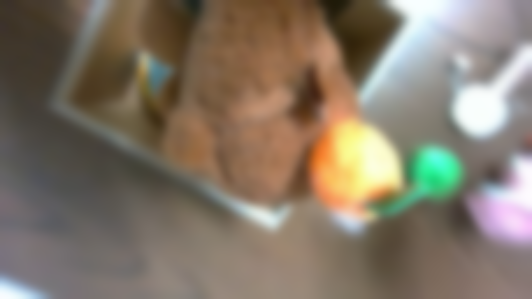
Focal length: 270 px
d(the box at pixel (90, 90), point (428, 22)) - 33.4 centimeters
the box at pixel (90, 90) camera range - 21.2 centimeters
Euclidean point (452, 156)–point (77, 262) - 46.1 centimeters
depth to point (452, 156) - 29.7 centimeters
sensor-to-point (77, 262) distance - 32.9 centimeters
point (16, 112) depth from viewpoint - 28.6 centimeters
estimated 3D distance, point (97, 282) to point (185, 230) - 13.4 centimeters
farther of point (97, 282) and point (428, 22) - Point (97, 282)
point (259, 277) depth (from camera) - 34.8 centimeters
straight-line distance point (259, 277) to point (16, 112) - 33.5 centimeters
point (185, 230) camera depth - 32.8 centimeters
